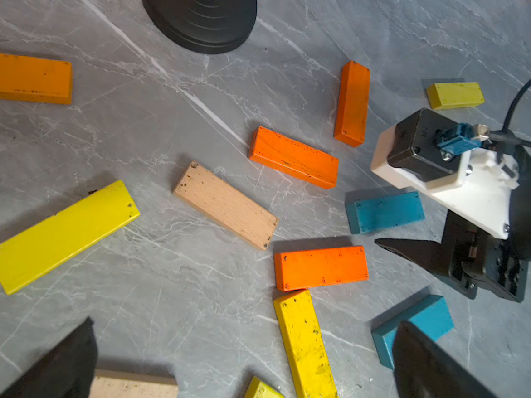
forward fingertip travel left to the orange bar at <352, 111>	10.0 in.
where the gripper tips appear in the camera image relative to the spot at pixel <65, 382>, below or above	Above.
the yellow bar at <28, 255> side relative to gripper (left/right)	Left.
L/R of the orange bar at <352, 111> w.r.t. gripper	Right.
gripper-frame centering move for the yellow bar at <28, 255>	Left by 5.5 in, then down by 1.9 in.
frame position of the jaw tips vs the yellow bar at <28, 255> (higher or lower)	Lower.
